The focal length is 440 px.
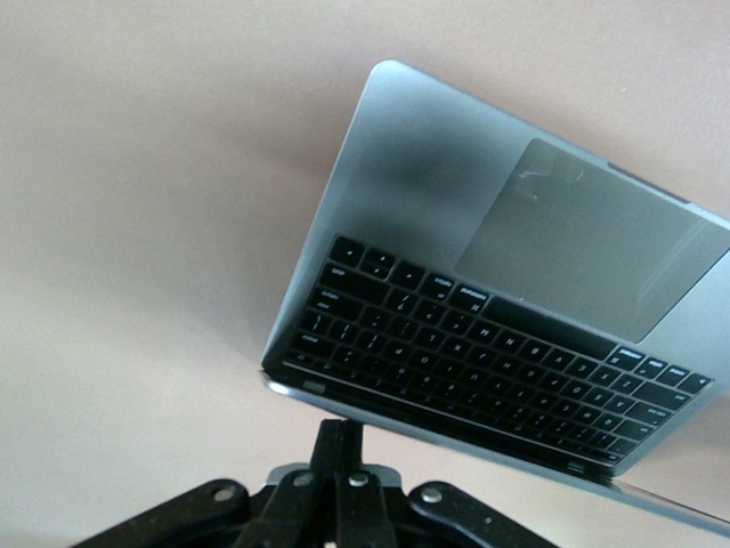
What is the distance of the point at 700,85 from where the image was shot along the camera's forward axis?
0.672 feet

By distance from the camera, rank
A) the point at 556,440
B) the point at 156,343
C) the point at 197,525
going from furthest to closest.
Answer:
the point at 556,440
the point at 156,343
the point at 197,525

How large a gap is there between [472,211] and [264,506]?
175mm

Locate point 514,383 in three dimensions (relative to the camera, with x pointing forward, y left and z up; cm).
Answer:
(30.1, -10.0, -7.1)

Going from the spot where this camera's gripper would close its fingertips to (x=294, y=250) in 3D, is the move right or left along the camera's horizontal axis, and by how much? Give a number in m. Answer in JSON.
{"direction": "left", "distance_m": 0.032}

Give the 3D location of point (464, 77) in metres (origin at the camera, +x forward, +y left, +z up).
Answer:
(0.206, -0.045, 0.094)

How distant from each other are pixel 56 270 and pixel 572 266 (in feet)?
1.012

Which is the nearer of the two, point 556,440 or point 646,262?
point 646,262

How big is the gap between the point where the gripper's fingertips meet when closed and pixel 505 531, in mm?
80

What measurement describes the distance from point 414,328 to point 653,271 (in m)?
0.142

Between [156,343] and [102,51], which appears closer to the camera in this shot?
[102,51]

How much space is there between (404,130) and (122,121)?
0.142m

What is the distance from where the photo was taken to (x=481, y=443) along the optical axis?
0.328 meters

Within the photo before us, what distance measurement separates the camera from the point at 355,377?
0.989 ft

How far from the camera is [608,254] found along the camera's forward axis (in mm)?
247

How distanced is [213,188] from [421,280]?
0.126 meters

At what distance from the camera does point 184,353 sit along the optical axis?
0.302 meters

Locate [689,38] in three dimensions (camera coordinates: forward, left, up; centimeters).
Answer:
(19.5, -14.3, 10.7)

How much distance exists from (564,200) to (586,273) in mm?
50

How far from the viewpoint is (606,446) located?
1.099 ft

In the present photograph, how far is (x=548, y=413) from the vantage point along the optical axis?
1.039ft

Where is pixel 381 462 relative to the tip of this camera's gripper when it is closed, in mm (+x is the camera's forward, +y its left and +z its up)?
(195, -21, -87)

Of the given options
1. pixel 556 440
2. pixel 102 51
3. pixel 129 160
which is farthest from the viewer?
pixel 556 440

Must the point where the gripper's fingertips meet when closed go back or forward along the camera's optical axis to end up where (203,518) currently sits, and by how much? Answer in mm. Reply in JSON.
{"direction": "back", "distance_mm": 64}

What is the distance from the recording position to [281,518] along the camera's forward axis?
0.095 meters

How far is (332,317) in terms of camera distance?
0.275m

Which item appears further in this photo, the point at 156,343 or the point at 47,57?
the point at 156,343
